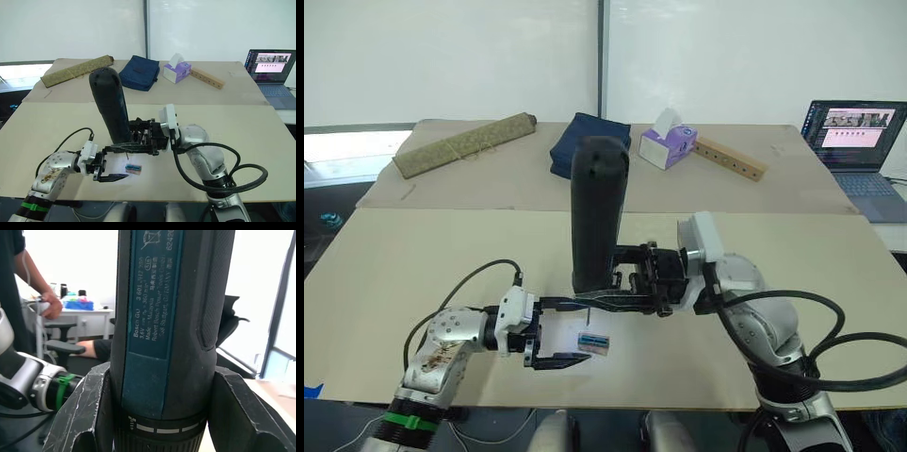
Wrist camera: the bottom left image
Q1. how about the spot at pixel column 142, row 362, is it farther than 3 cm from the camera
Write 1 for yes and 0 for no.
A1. 1

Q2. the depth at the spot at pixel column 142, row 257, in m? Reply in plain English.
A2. From where the picture was taken, the spot at pixel column 142, row 257 is about 0.061 m away.

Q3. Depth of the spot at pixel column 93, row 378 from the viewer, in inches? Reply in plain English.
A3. The z-distance from the camera to the spot at pixel column 93, row 378 is 3.0 in.

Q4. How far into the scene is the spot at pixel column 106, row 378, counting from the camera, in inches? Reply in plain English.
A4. The spot at pixel column 106, row 378 has a depth from the camera of 3.1 in.

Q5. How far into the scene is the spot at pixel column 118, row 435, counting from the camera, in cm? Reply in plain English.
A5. From the viewpoint of this photo, the spot at pixel column 118, row 435 is 8.4 cm away.

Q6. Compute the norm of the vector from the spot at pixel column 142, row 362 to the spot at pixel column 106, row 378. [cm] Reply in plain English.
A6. distance from the spot at pixel column 142, row 362 to the spot at pixel column 106, row 378 is roughly 1.9 cm

